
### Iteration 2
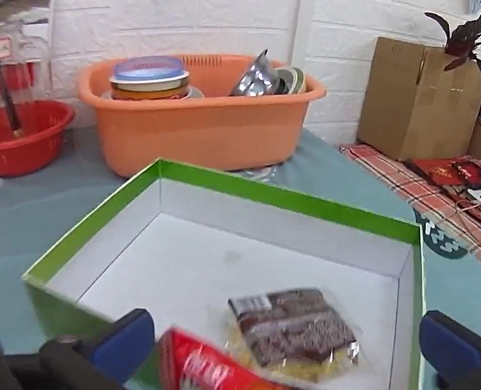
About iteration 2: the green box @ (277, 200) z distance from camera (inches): 15.8
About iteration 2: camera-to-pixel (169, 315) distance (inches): 13.1

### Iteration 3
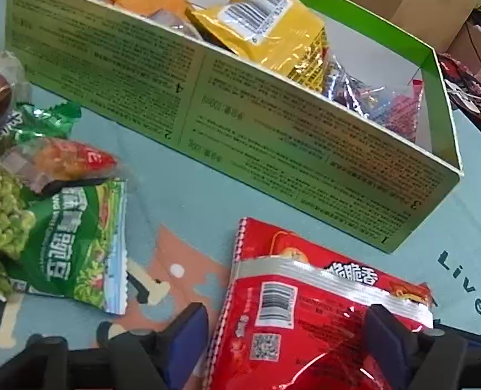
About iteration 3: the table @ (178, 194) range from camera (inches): 8.2
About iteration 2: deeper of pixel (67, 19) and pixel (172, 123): pixel (67, 19)
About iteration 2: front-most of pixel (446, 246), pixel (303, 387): pixel (303, 387)
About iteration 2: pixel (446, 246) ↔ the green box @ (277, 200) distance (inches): 8.8
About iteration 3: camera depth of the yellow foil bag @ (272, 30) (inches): 7.6
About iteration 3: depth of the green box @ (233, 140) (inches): 8.3
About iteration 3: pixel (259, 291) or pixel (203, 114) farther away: pixel (203, 114)
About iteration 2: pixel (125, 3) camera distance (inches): 23.8
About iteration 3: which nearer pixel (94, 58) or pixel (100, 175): pixel (100, 175)
